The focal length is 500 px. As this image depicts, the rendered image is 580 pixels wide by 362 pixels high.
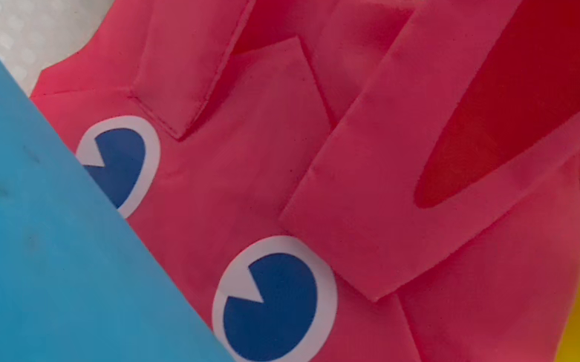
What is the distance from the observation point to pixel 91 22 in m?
0.286

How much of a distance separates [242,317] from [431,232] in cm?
7.5

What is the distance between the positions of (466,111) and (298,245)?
0.074m

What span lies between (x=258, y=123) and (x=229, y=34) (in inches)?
1.37

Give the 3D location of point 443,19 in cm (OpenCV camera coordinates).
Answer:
(4.2, -4.2, 15.3)

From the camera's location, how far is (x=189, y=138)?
217mm

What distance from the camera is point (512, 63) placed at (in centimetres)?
15.0

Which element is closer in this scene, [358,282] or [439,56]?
[439,56]

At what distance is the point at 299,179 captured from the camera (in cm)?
19.7

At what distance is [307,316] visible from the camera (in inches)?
7.41

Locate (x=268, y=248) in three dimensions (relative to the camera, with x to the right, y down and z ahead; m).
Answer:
(-0.010, 0.025, 0.197)

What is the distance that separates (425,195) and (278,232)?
57 millimetres

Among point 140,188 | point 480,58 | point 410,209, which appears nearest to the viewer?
point 480,58

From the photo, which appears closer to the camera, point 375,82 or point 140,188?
point 375,82

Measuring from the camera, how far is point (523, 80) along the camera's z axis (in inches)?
5.96

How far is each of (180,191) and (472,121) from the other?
11.7 cm

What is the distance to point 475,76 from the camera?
0.507ft

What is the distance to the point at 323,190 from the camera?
183 mm

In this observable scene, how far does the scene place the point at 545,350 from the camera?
0.185 meters

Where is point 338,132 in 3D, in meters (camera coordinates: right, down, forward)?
(0.015, -0.015, 0.177)

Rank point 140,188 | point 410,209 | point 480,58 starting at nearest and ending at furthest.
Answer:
point 480,58, point 410,209, point 140,188

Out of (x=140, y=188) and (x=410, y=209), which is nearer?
(x=410, y=209)

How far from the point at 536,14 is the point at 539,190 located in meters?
0.062
